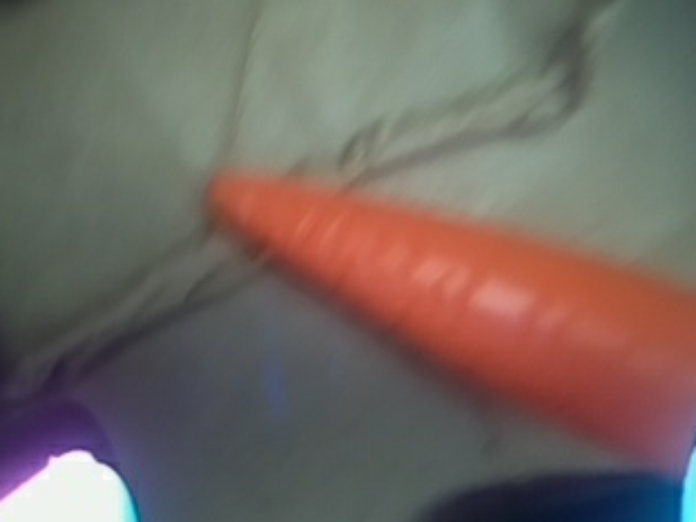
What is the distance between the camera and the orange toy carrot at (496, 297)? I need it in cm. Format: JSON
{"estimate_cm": 10.4}

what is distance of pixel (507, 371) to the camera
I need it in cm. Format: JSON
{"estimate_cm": 10.8}

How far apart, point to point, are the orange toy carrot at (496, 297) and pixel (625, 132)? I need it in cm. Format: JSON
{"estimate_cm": 3.8}

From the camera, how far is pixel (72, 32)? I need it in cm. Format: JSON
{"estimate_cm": 11.5}

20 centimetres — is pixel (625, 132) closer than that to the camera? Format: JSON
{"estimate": true}

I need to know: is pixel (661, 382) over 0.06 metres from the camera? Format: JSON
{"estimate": true}

